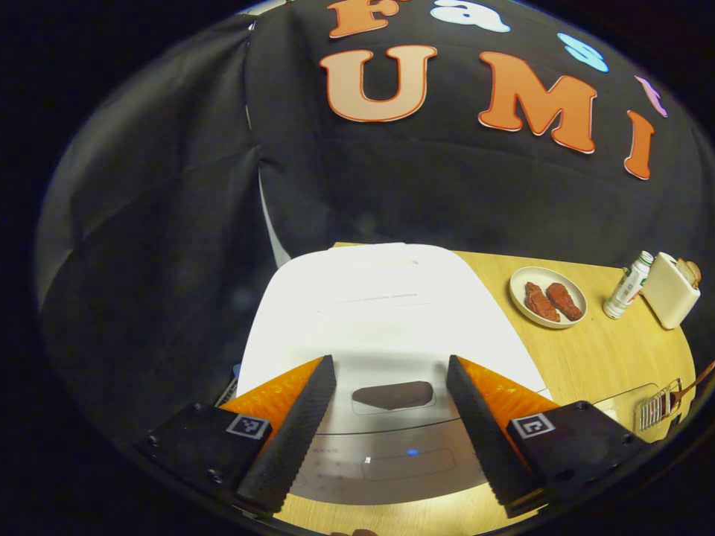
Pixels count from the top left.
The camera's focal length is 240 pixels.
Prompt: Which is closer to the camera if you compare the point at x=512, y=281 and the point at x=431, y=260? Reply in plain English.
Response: That would be the point at x=431, y=260.

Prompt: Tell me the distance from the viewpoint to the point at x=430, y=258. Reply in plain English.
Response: Depth: 27.1 cm.

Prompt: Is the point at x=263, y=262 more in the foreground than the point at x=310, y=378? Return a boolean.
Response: false

